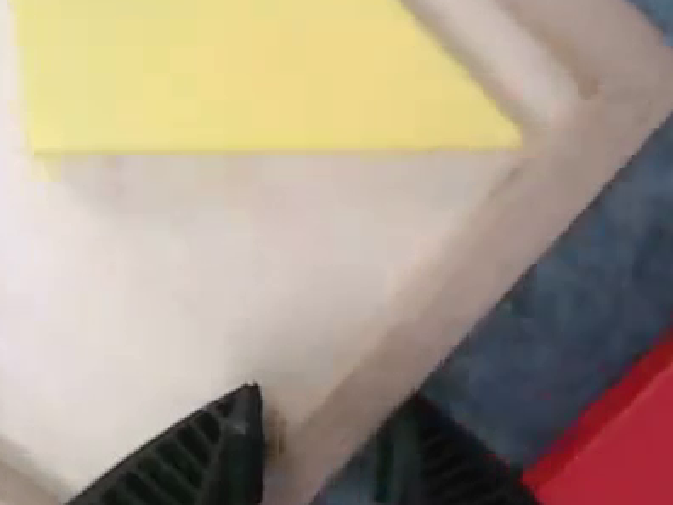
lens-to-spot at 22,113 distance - 11.2 cm
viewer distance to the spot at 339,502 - 13.2 cm
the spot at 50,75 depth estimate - 11.0 cm
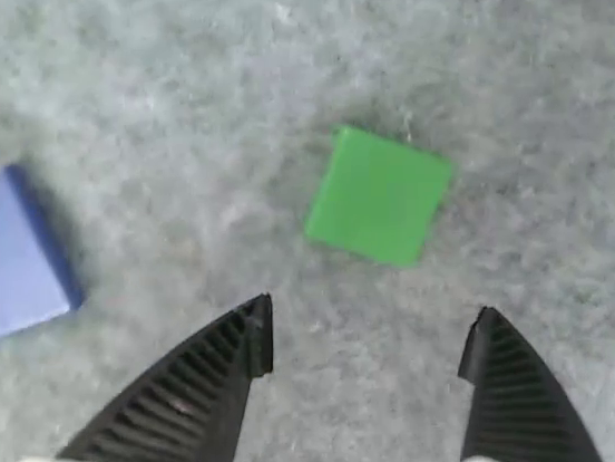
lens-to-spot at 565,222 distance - 16.4 cm
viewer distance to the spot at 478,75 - 14.8 cm
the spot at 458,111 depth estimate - 15.1 cm
